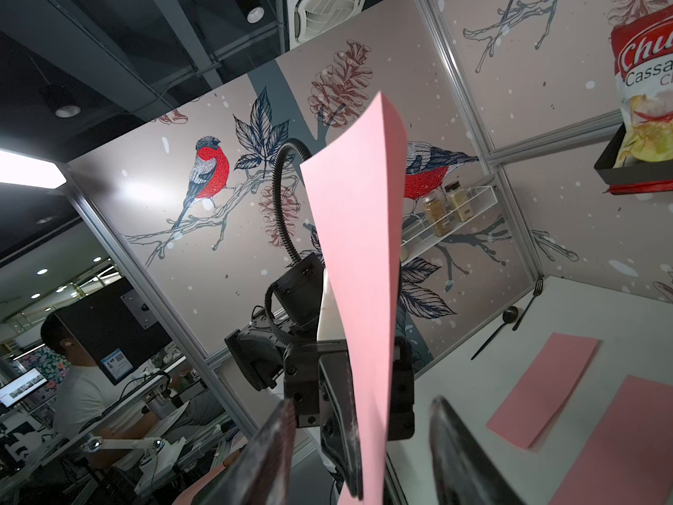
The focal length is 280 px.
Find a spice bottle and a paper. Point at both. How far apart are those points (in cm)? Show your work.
Spice bottle: at (456, 195), depth ≈ 80.6 cm
Paper: at (627, 465), depth ≈ 44.5 cm
Difference across the image ≈ 48.3 cm
Depth difference = 80.6 - 44.5 = 36.1 cm
Distance = sqrt(difference across the image^2 + depth difference^2) = sqrt(48.3^2 + 36.1^2) = 60.3 cm
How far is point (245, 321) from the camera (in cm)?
81.5
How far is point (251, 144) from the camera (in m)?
0.78
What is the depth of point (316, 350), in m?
0.21
